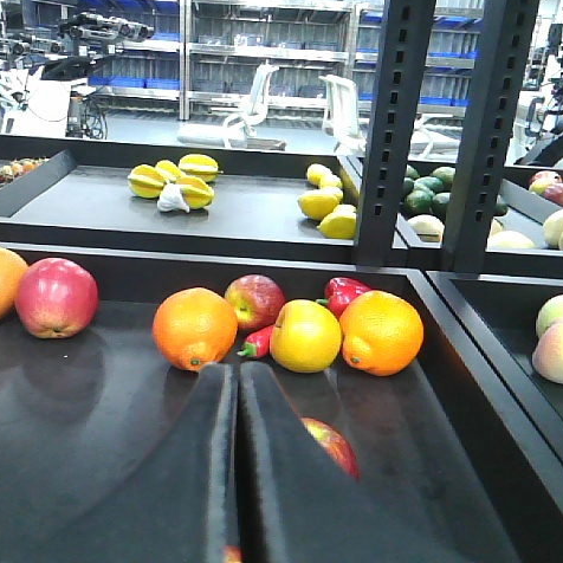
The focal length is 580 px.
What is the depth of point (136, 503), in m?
0.070
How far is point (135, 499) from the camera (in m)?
0.071
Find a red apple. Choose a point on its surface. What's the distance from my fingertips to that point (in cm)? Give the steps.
Where the fingertips would meet: at (234, 407), depth: about 12.0 cm
Red apple: at (57, 293), depth: about 68.5 cm
Ahead = object depth - fingertip depth = 68.5 - 12.0 = 56.5 cm
Right of the fingertips: about -20.5 cm
Down from the fingertips: about 0.8 cm
Straight-line distance = sqrt(ahead^2 + right^2 + down^2) = sqrt(56.5^2 + (-20.5)^2 + 0.8^2) = 60.1 cm
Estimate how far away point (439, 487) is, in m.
0.511
